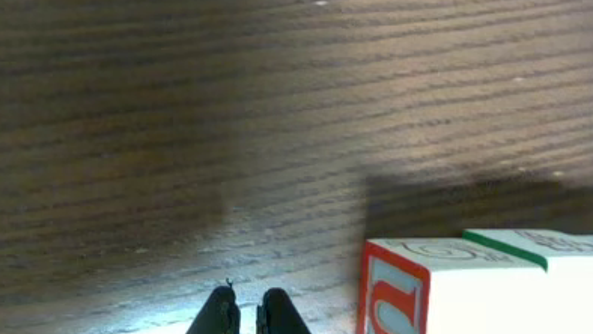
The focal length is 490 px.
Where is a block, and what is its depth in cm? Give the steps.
Location: (447, 330)
Edges: (359, 319), (540, 326)
Apparent size = sqrt((540 - 359)^2 + (326 - 319)^2) = 181 px
Real size ≈ 4.1 cm
Depth = focal length * real size / apparent size = 490 * 4.1 / 181 = 11.1 cm
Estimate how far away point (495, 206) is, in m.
0.141
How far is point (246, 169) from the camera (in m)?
0.121
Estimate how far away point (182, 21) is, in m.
0.115
